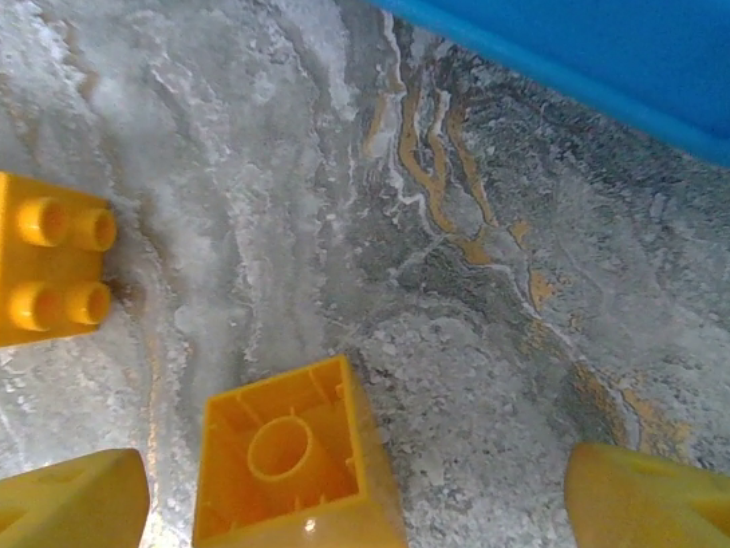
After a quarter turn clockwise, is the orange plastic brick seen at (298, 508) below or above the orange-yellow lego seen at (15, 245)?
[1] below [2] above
1
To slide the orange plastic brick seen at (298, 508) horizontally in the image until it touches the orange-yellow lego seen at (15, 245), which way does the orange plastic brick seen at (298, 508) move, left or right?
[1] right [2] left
2
